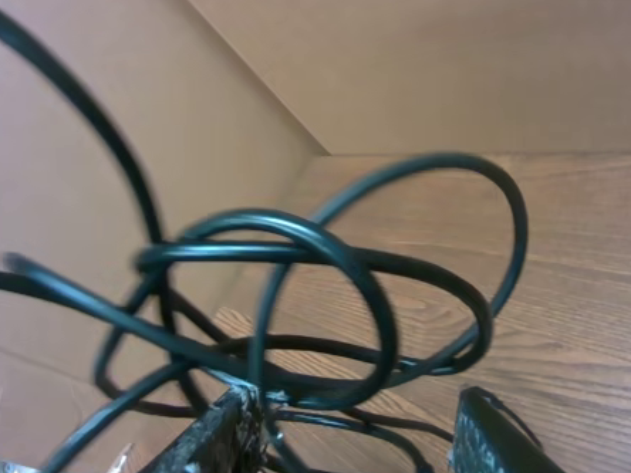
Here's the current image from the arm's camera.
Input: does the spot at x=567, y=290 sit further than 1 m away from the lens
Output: No
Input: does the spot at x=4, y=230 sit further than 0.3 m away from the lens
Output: Yes
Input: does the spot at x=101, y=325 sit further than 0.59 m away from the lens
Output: Yes
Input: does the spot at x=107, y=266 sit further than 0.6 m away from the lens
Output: Yes
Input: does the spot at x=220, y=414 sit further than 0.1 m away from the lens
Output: No
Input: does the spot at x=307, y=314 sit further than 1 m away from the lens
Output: No
